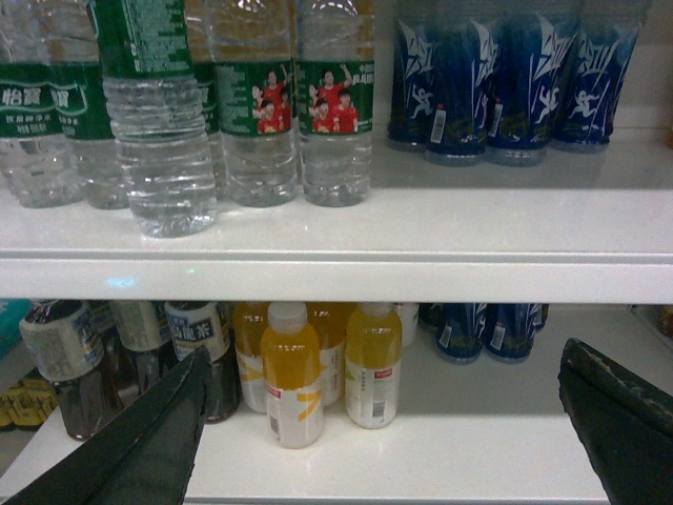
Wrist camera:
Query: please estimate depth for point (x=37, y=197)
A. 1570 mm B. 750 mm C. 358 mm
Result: C
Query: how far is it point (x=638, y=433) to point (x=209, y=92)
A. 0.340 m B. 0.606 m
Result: A
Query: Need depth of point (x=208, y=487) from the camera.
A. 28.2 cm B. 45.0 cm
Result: B
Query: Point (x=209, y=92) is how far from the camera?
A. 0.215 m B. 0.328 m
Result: B
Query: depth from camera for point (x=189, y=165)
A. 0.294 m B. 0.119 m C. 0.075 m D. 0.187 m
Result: A
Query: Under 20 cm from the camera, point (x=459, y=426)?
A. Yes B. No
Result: B
